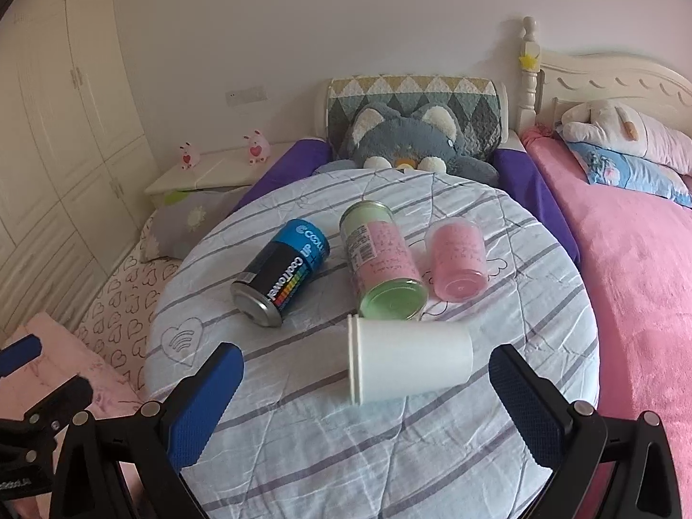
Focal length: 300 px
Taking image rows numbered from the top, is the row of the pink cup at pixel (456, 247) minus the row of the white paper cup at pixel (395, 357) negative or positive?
negative
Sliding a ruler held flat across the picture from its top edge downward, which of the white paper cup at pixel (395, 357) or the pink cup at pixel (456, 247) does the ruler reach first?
the pink cup
